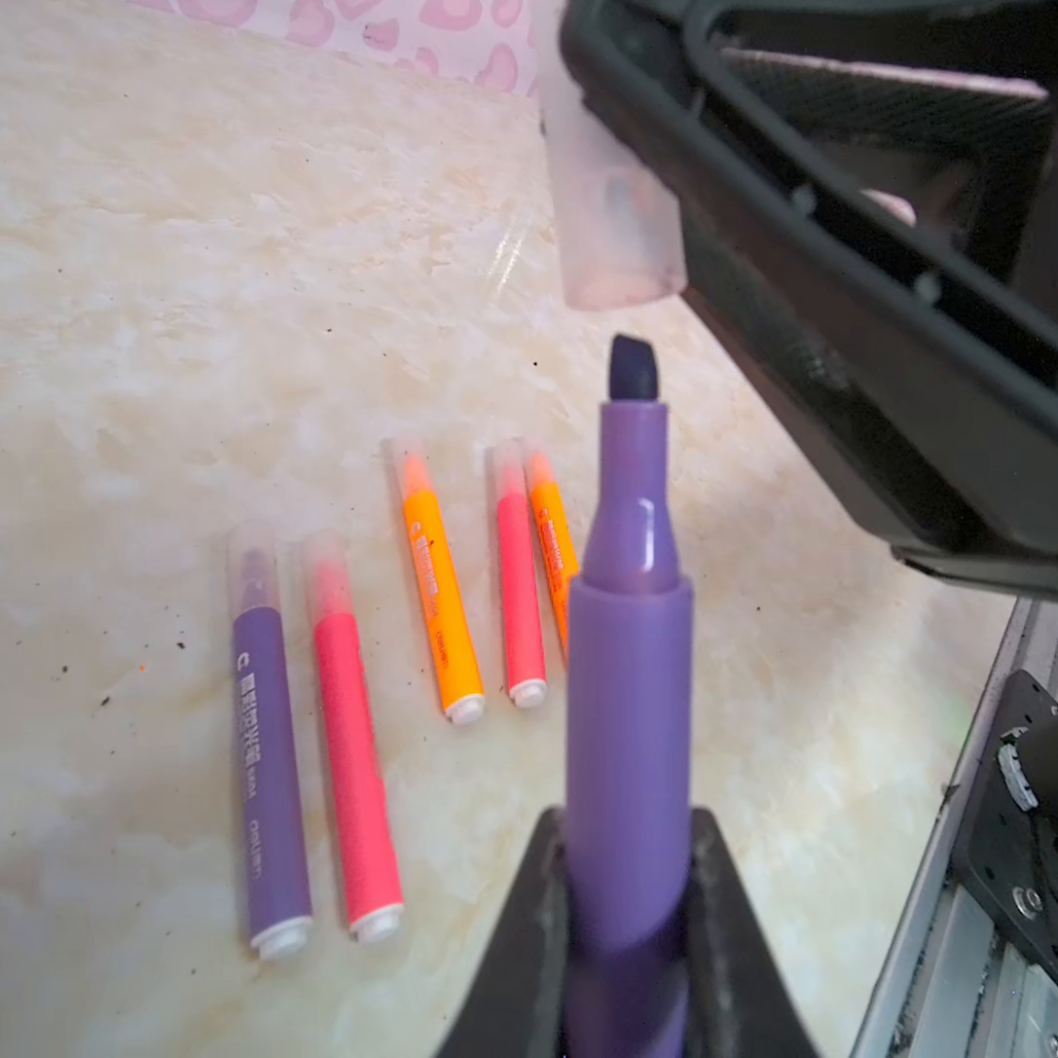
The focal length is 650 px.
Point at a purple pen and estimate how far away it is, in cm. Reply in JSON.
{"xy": [267, 744], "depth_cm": 20.3}
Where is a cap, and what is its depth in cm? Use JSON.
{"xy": [325, 557], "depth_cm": 25.8}
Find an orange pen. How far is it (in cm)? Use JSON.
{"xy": [455, 662], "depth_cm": 25.3}
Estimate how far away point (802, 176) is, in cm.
6.9
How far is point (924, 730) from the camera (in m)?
0.387
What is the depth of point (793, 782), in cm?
31.4
